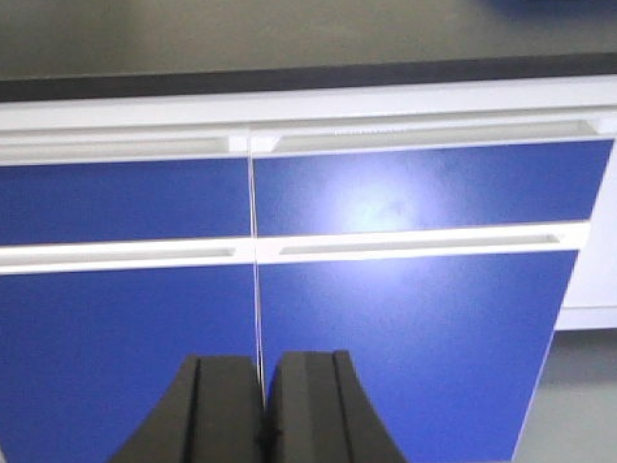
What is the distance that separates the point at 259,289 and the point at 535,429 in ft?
2.48

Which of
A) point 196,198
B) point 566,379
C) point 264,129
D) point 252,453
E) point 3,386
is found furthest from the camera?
point 566,379

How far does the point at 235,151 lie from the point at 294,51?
4.61 inches

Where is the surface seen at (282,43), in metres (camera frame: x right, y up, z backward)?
(-0.026, 0.190, -0.650)

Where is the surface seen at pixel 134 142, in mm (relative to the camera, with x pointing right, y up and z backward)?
(-180, 92, -653)

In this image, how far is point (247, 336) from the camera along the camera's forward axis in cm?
82.7

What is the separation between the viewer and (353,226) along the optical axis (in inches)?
29.27

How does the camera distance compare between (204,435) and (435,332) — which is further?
(435,332)

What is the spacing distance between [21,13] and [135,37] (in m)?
0.17

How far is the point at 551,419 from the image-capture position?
1.29 m

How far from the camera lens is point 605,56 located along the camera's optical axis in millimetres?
627

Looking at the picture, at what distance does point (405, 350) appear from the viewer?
0.88 m

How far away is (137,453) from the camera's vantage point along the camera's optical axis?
0.09 meters

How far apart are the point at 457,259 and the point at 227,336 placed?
303 mm

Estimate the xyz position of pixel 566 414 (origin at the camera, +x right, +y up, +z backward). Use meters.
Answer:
(0.503, -0.357, -1.297)

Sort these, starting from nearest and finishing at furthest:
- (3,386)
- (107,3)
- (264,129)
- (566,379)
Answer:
(264,129), (107,3), (3,386), (566,379)

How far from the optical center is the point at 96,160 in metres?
0.66

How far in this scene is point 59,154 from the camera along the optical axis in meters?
0.65

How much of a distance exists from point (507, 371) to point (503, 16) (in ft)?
1.58

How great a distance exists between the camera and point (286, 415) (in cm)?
9.7

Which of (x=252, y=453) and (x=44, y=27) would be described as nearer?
(x=252, y=453)

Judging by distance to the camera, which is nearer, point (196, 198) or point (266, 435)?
point (266, 435)

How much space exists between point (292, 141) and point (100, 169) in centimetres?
20.3
